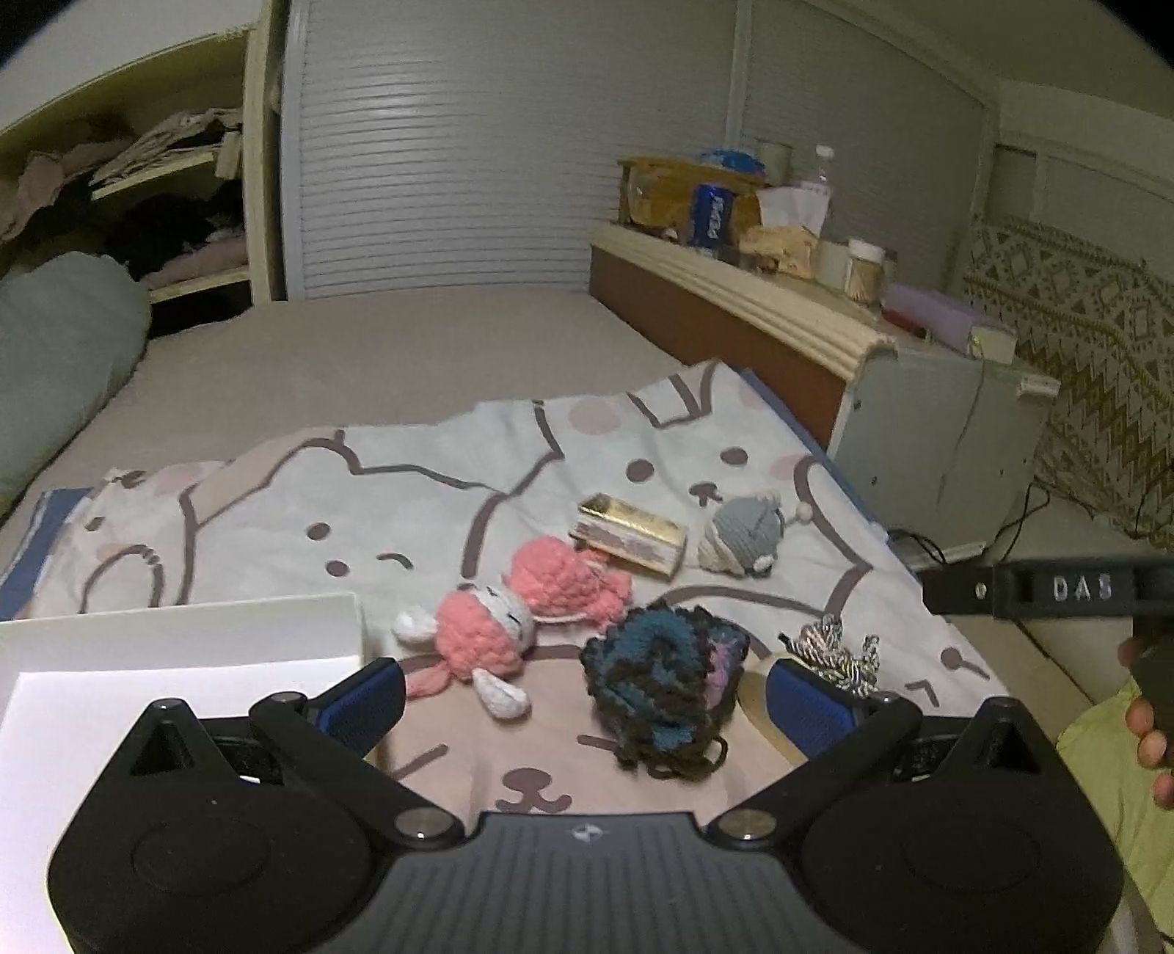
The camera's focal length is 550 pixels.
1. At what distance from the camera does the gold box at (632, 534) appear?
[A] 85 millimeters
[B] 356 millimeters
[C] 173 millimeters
B
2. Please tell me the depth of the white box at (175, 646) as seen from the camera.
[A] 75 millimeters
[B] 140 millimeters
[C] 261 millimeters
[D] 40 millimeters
C
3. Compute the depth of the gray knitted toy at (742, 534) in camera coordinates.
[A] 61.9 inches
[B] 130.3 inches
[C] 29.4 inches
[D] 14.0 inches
D
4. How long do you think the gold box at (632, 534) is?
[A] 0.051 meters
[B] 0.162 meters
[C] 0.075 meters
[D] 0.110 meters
C
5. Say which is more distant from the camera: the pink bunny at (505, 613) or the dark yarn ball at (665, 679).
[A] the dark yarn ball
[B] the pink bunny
B
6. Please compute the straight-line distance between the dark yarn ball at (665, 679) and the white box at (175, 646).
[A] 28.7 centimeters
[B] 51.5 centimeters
A
